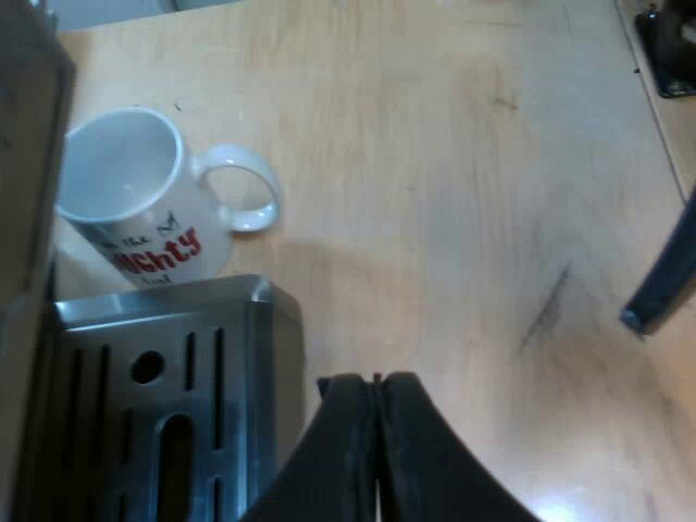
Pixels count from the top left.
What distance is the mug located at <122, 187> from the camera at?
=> About 42.0 centimeters
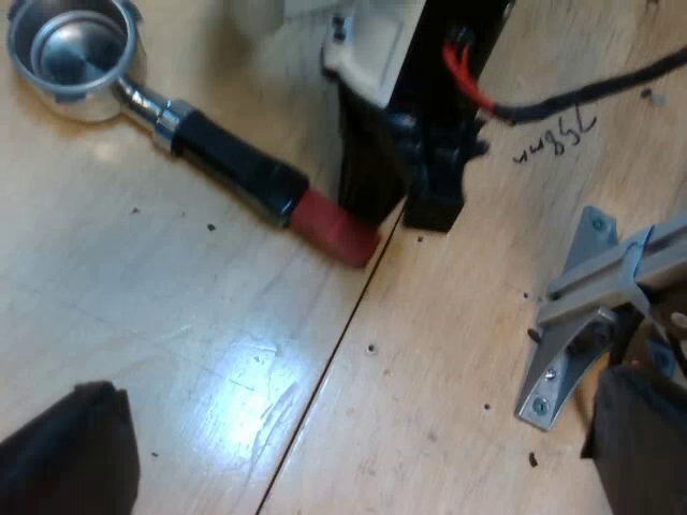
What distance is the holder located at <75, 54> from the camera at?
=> About 33.8 centimeters
